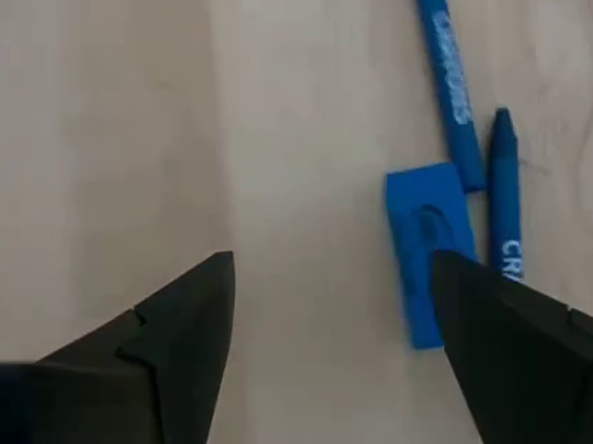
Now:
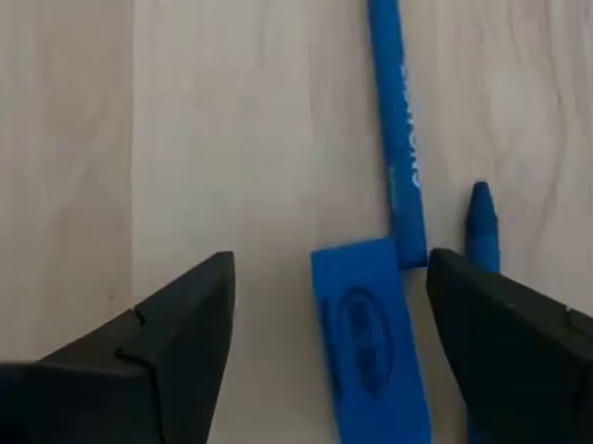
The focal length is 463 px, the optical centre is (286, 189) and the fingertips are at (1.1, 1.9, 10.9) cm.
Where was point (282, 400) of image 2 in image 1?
[360, 304]
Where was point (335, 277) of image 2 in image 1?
[405, 196]
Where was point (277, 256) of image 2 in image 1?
[352, 183]
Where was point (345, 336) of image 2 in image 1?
[415, 243]
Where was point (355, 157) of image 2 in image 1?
[412, 95]
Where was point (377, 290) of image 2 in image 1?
[443, 207]
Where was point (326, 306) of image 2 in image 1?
[398, 220]
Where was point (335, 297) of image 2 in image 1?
[405, 211]
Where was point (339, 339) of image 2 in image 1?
[410, 246]
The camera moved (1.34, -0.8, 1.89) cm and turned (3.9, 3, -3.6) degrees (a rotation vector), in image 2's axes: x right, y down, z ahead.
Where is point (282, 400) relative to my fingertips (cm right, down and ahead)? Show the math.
In image 1: (360, 304)
Lens distortion: small
Corrected for the turn = (360, 304) rotated by (-3.9, -3, 3.6) degrees = (328, 341)
Shift in y = 341 − 400 = -59 px
Pixels from centre = 341 − 189 = 152 px
Depth = (focal length × move down − pixels from centre × move ahead) ÷ shift = (463 × (-0.8) − 152 × 1.89) ÷ (-59) = (-370.4 − 287.28) ÷ (-59) = -657.68 ÷ (-59) = 11.1 cm
Right of the camera = (x − centre x) × depth ÷ focal length = (282 − 286) × 11.1 ÷ 463 = -0.1 cm
Down from the camera = (y − centre y) × depth ÷ focal length = (400 − 189) × 11.1 ÷ 463 = 5.1 cm
Offset = (right, down, depth) − fingertips = (-0.1, 5.1, 11.1) − (1.1, 1.9, 10.9) = (-1.2, 3.2, 0.2) cm
Is that point where the fingertips would close? no
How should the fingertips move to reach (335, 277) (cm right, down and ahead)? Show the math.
In image 1: (405, 196)
Lens distortion: small
Corrected for the turn = (405, 196) rotated by (-3.9, -3, 3.6) degrees = (378, 234)
Shift in x = 378 − 335 = 43 px
Pixels from centre = 378 − 286 = 92 px
Depth = (focal length × move right − pixels from centre × move ahead) ÷ shift = (463 × 1.34 − 92 × 1.89) ÷ 43 = (620.42 − 173.88) ÷ 43 = 446.54 ÷ 43 = 10.4 cm
Right of the camera = (x − centre x) × depth ÷ focal length = (335 − 286) × 10.4 ÷ 463 = 1.1 cm
Down from the camera = (y − centre y) × depth ÷ focal length = (277 − 189) × 10.4 ÷ 463 = 2.0 cm
Offset = (right, down, depth) − fingertips = (1.1, 2.0, 10.4) − (1.1, 1.9, 10.9) = (0.0, 0.1, -0.5) cm
Is that point where the fingertips would close? yes
